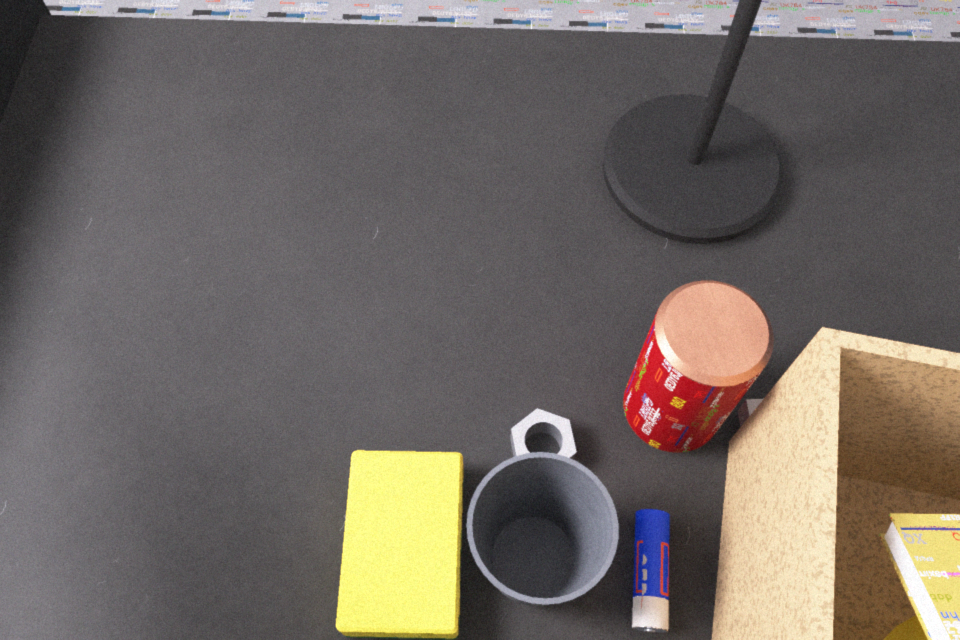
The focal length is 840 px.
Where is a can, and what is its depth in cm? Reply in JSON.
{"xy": [696, 364], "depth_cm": 45.3}
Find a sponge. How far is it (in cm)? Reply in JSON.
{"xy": [402, 546], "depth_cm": 49.6}
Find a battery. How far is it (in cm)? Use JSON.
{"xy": [651, 571], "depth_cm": 50.1}
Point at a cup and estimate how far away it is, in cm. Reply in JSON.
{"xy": [542, 528], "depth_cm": 53.0}
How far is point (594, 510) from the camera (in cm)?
47.3
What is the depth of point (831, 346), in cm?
40.5
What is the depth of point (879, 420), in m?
0.465
